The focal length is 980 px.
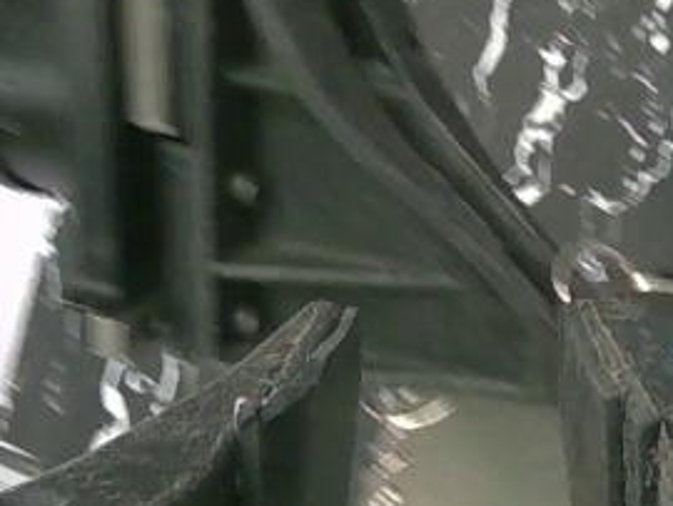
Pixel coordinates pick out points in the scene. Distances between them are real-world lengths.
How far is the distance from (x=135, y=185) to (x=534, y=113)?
31.4cm

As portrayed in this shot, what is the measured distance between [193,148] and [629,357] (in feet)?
0.352

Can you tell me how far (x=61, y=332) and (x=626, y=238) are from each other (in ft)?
1.339

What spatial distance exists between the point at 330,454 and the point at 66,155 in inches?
4.38

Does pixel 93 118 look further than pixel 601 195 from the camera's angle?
No

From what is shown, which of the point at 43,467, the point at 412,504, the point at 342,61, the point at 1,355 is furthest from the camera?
the point at 1,355

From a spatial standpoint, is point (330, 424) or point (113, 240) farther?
point (113, 240)

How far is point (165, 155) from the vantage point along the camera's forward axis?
7.85 inches

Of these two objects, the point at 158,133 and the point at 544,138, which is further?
the point at 544,138

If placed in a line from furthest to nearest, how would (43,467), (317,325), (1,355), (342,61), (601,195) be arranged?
1. (1,355)
2. (43,467)
3. (601,195)
4. (342,61)
5. (317,325)

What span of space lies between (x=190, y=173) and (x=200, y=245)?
1.5cm

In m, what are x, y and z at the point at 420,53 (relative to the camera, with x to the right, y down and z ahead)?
(0.019, -0.044, 0.216)

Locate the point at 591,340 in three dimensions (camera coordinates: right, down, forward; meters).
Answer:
(0.035, 0.012, 0.133)

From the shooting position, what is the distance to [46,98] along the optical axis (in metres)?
0.212

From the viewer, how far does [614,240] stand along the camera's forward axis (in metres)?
0.440

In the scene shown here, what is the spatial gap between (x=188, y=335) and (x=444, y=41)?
35.2 centimetres

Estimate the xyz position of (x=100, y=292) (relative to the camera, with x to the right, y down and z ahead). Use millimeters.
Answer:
(-46, 8, 207)

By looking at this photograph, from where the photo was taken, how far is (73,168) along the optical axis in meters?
0.201

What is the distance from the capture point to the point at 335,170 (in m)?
0.200

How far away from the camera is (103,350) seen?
0.677 ft

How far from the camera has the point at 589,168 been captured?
17.89 inches

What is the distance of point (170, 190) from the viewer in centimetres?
20.1

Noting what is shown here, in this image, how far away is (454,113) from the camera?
0.214 meters
